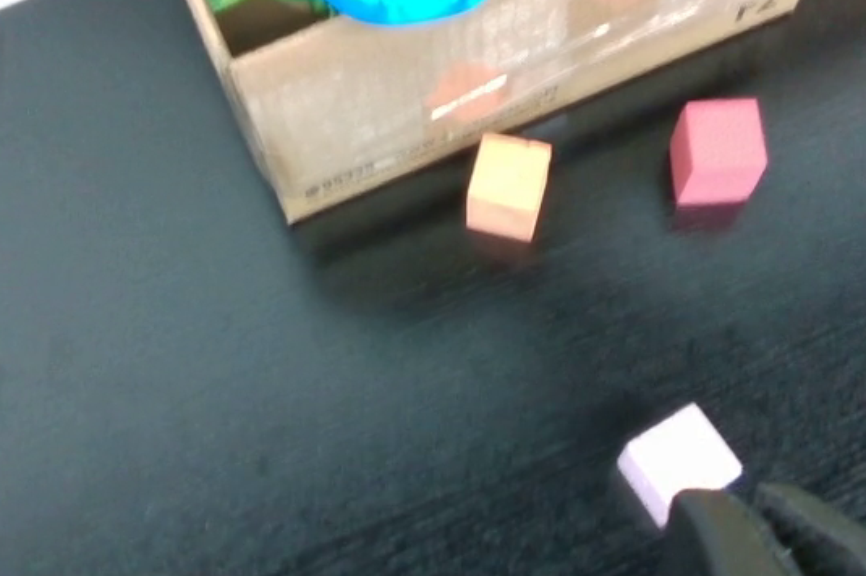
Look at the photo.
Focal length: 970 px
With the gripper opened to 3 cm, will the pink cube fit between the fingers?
No

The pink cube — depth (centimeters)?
49.4 cm

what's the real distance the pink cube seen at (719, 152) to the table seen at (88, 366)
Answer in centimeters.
34.6 cm

